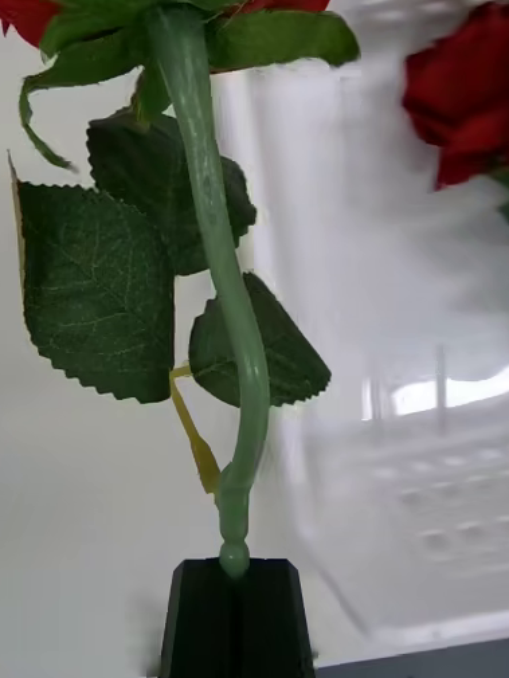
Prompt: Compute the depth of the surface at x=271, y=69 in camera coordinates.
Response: roughly 29 centimetres

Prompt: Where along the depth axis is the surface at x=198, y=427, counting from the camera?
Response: roughly 38 centimetres

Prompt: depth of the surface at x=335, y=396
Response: roughly 37 centimetres

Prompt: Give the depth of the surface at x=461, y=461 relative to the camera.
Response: roughly 40 centimetres

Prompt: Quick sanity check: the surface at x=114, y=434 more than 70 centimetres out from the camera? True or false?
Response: false

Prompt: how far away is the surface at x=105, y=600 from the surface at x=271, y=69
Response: roughly 42 centimetres

